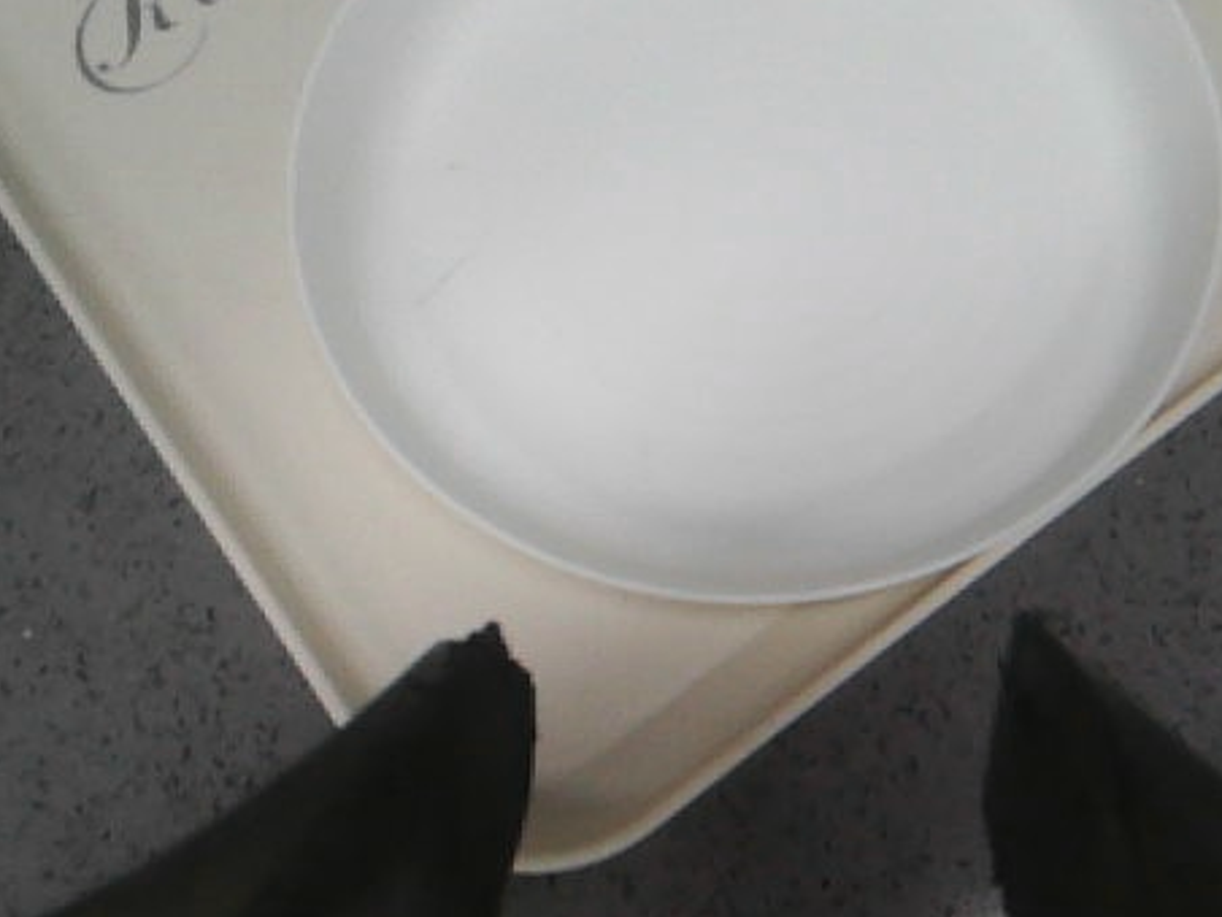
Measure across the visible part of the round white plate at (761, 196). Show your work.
Physical size ≈ 18.1 cm
Edge pixels: (296, 223), (1217, 223)
Apparent size = 1217 - 296 = 921 px
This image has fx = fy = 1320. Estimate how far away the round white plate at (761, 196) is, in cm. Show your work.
Distance from the camera = focal length × physical size / apparent size = 1320 × 18.1 / 921 = 25.9 cm
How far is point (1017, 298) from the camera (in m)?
0.270
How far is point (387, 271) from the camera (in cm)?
27.2
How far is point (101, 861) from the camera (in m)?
0.239
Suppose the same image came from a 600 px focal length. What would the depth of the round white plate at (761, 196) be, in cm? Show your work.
Distance from the camera = focal length × physical size / apparent size = 600 × 18.1 / 921 = 11.8 cm
